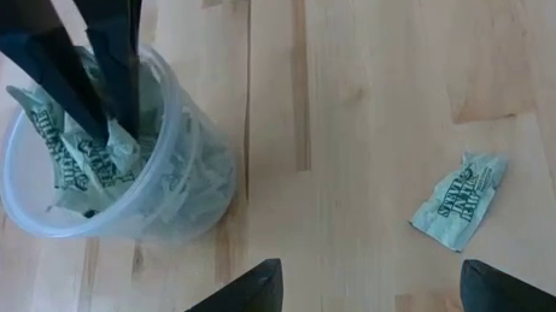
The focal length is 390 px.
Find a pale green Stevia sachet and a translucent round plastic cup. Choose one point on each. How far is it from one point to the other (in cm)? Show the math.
Pale green Stevia sachet: at (448, 217), depth ≈ 20.6 cm
Translucent round plastic cup: at (171, 205), depth ≈ 19.6 cm
Offset across the image ≈ 14.1 cm
Depth offset = 20.6 − 19.6 = 1.0 cm
Straight-line distance = √(offset across the image² + depth offset²) = √(14.1² + 1.0²) = 14.1 cm
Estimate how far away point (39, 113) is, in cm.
19.6
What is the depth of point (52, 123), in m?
0.193
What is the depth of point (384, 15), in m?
0.257
